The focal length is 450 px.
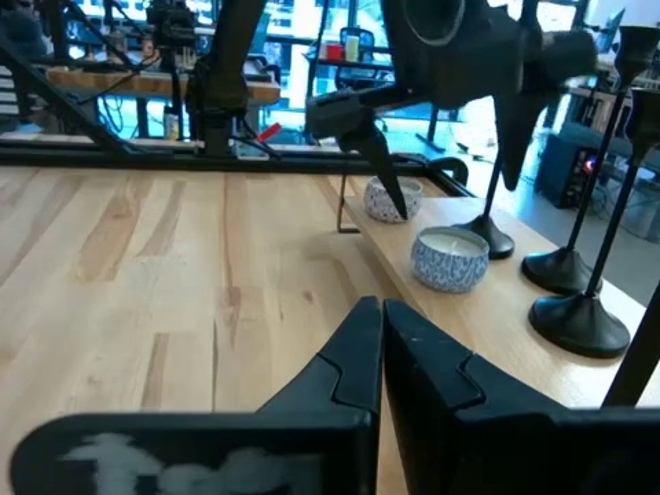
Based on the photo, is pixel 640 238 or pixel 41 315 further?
pixel 640 238

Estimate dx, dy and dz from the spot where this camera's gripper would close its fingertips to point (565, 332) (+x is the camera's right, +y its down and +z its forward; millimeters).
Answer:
(147, 40, 191)

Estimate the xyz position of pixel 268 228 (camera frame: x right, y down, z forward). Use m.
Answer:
(-0.073, -0.022, 0.543)

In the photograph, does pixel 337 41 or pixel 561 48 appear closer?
pixel 561 48

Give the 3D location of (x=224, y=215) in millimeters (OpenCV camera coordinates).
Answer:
(-132, -41, 570)

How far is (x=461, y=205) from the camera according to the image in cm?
54.5

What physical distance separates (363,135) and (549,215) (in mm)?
3301

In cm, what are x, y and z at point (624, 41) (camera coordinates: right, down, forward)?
(21.5, -15.0, 31.4)

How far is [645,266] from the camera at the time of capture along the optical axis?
2.53 m

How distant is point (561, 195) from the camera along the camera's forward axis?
10.889ft

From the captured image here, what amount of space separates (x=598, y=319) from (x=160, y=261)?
1.276 feet

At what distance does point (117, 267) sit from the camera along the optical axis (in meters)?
0.43

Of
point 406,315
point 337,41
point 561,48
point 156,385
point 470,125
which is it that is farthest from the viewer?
point 470,125

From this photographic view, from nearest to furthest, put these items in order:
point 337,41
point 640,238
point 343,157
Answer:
point 343,157 < point 640,238 < point 337,41

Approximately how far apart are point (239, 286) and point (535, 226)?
2.92 m

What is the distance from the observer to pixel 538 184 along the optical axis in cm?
364.2

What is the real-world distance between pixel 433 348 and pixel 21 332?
1.196 feet

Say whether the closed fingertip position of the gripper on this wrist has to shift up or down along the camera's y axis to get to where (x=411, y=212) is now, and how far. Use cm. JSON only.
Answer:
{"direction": "up", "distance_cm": 5.6}

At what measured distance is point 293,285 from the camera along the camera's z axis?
43.3 cm

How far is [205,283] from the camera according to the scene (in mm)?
422

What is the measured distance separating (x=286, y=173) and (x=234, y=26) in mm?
255

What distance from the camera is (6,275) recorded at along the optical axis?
0.41 m

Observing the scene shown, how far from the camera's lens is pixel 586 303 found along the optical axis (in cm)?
31.2

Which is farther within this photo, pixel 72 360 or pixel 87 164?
pixel 87 164

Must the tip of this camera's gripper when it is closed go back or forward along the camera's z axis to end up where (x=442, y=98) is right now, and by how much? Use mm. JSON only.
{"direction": "forward", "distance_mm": 151}

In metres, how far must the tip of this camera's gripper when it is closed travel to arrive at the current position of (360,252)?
0.40

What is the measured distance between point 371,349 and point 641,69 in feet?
1.17
